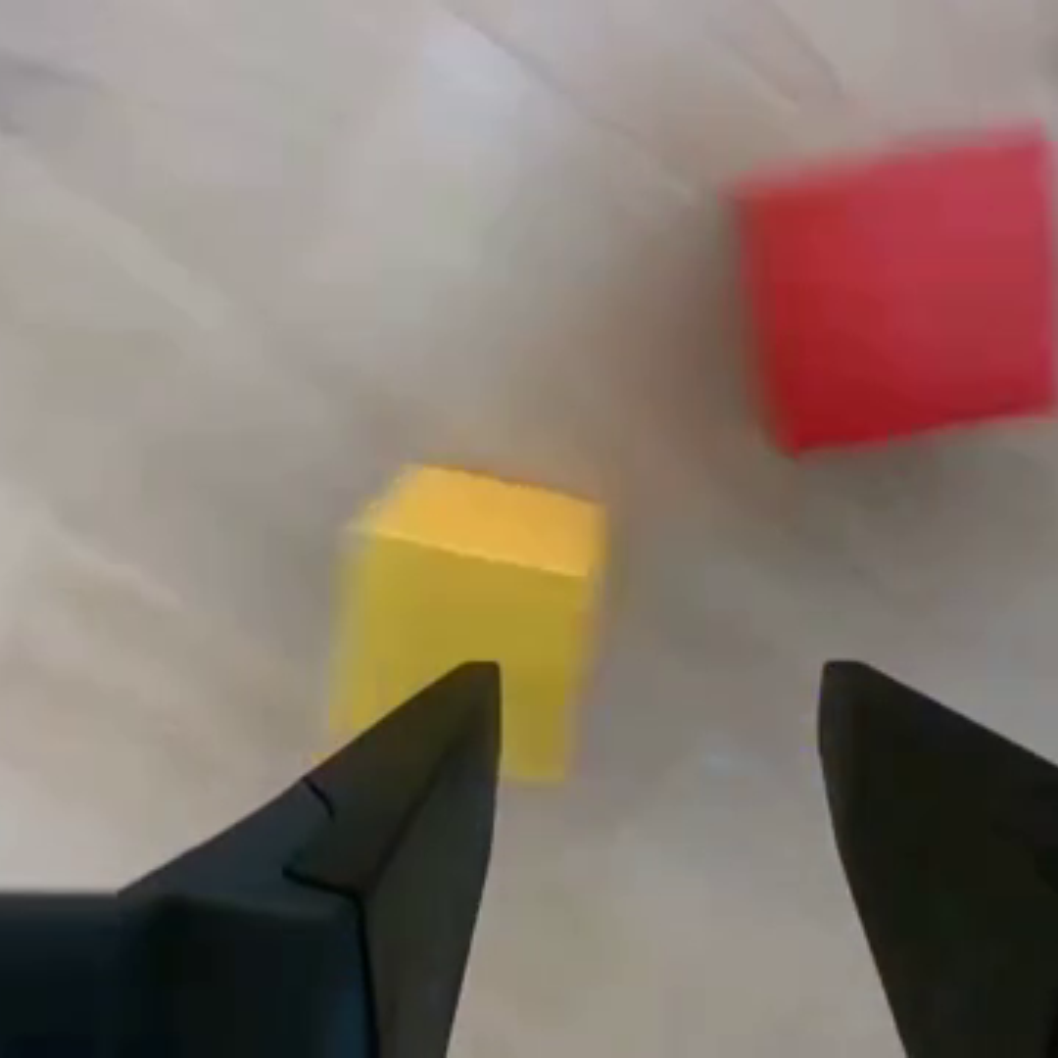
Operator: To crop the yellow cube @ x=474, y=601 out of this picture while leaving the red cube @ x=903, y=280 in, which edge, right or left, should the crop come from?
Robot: left
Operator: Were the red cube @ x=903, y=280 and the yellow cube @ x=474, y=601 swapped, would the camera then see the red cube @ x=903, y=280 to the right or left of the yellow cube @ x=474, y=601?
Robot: left
